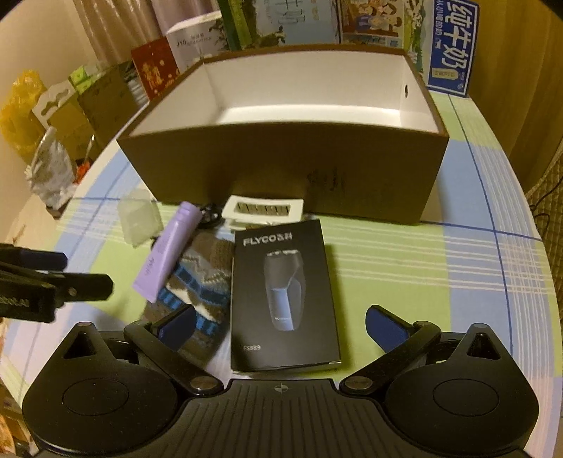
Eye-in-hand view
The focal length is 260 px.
depth of the point at (96,65) relative to the point at (404,76), how much more
Answer in centimeters. Digits only. Answer: 58.7
depth of the point at (378,62) relative to the point at (144,313), how much more
Answer in centimeters. Digits only. Answer: 8.1
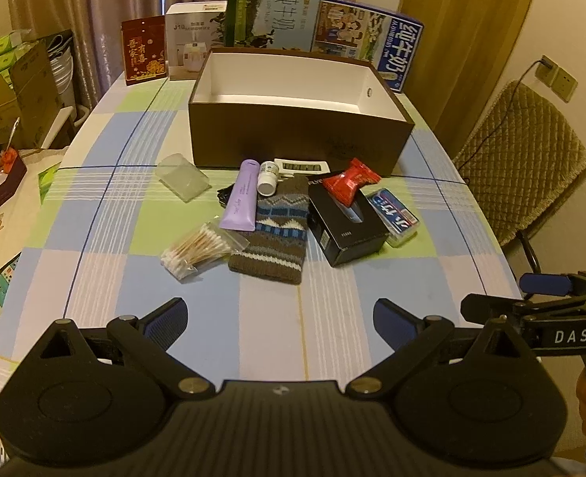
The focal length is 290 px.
depth of the point at (488,91) relative to the point at (42,262), how much more
Answer in centimeters. Digits only. Answer: 53.9
depth of the point at (338,26) relative to the point at (263,152), how much more
Answer in centimeters. Digits only. Answer: 13.9
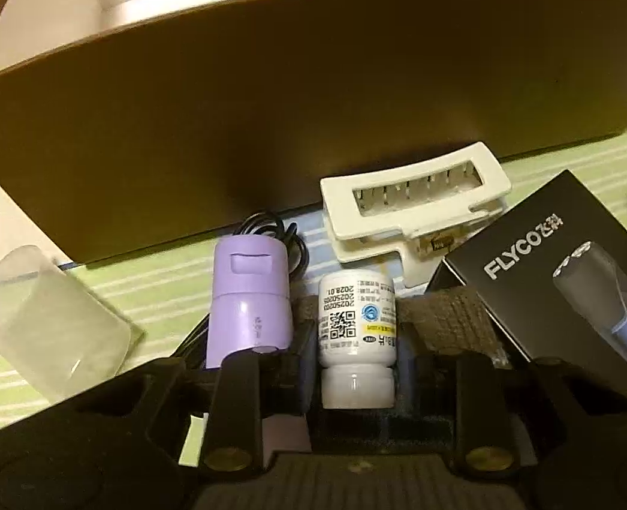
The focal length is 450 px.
depth of the point at (386,162) relative to the point at (252,132), how much more
Answer in centimeters. Digits only. Answer: 4.0
depth of the point at (603,221) relative to the point at (558,351), how much more
Answer in centimeters. Digits only. Answer: 2.4
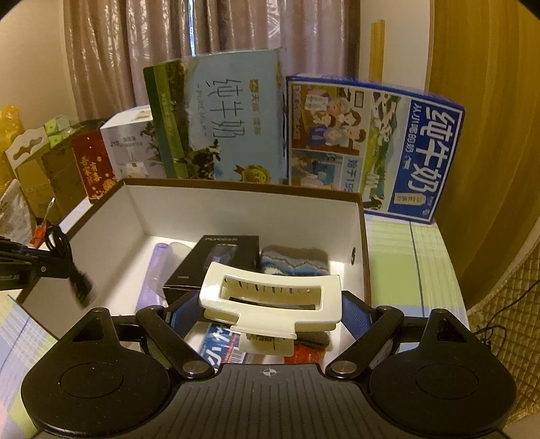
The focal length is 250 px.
depth of the point at (408,79) relative to the point at (132,121), how much more
Answer in centimeters. Digits only. Answer: 5.7
depth of the point at (339,57) relative to the point at (106,265), how much more
Answer in centimeters. Digits only. Answer: 63.2
